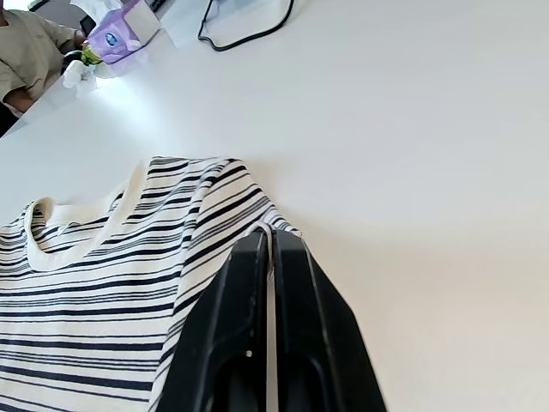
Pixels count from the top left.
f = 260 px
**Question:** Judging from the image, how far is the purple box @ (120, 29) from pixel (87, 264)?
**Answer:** 54.6 centimeters or so.

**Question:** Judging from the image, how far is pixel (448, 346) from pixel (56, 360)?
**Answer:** 21.2 centimeters or so.

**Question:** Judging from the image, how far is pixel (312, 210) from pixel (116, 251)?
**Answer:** 14.5 centimeters or so.

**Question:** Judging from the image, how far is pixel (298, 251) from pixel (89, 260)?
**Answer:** 18.9 centimeters or so.

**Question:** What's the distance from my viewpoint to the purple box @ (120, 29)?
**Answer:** 51.3 centimeters from the camera.

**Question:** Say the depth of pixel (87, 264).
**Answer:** Depth: 19.7 centimeters.

